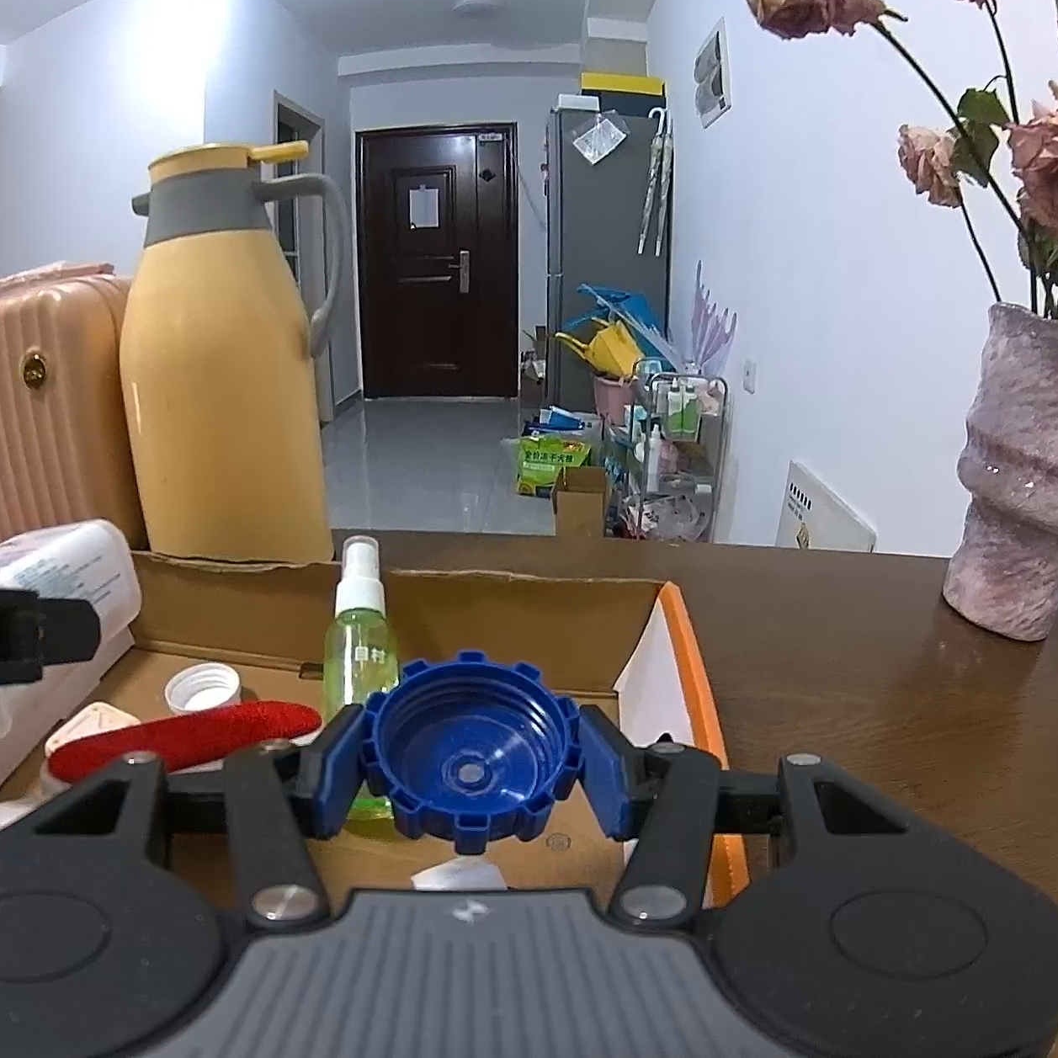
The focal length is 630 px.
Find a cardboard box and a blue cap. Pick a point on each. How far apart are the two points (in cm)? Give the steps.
Cardboard box: pixel (580, 493), depth ~ 202.6 cm
Blue cap: pixel (472, 752), depth ~ 13.9 cm
Difference in the image plane ~ 45.9 cm
Depth difference = 202.6 - 13.9 = 188.7 cm
Straight-line distance = sqrt(difference in the image plane**2 + depth difference**2) = sqrt(45.9**2 + 188.7**2) = 194.2 cm
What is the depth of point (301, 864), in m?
0.06
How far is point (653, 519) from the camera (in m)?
1.99
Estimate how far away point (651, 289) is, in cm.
256.6
